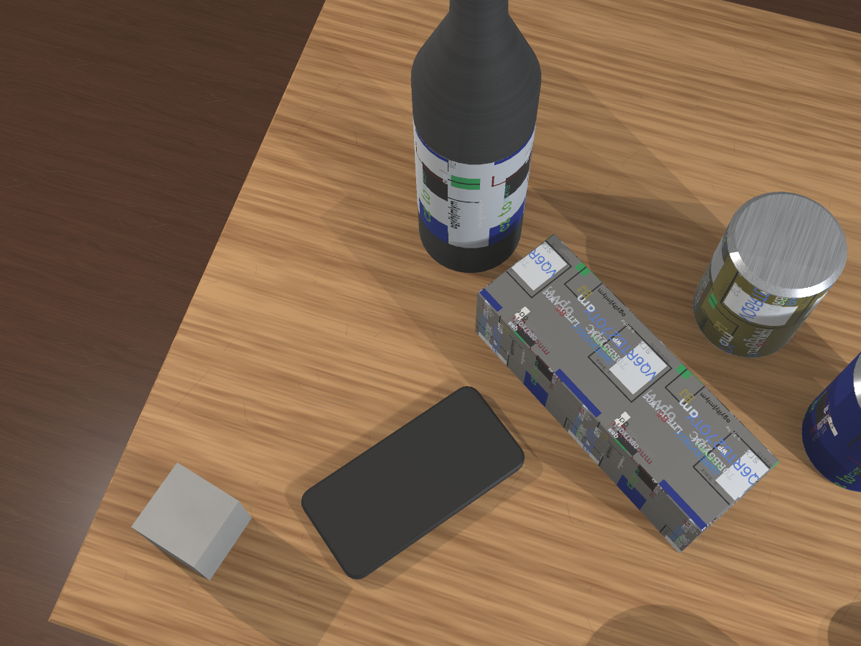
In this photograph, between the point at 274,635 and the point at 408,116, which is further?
the point at 408,116

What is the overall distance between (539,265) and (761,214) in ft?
0.469

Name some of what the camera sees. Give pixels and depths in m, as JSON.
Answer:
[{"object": "box", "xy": [620, 392], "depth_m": 0.674}, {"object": "can", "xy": [768, 273], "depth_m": 0.657}]

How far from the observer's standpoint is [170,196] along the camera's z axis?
1521 mm

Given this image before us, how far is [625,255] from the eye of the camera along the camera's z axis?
786 millimetres

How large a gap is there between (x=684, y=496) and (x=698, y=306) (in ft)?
0.515

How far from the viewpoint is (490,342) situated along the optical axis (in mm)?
749

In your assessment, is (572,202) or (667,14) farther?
(667,14)

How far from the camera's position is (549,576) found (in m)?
0.697

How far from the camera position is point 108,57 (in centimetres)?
161.6

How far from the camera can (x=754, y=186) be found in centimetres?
80.7

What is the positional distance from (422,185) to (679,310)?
210 mm

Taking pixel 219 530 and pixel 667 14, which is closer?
pixel 219 530

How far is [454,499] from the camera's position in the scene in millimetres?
709

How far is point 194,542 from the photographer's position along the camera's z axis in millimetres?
661

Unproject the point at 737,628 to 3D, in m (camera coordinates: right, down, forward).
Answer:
(0.195, 0.194, 0.682)

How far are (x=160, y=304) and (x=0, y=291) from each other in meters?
0.222

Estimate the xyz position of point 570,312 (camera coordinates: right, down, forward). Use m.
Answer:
(0.090, -0.007, 0.695)
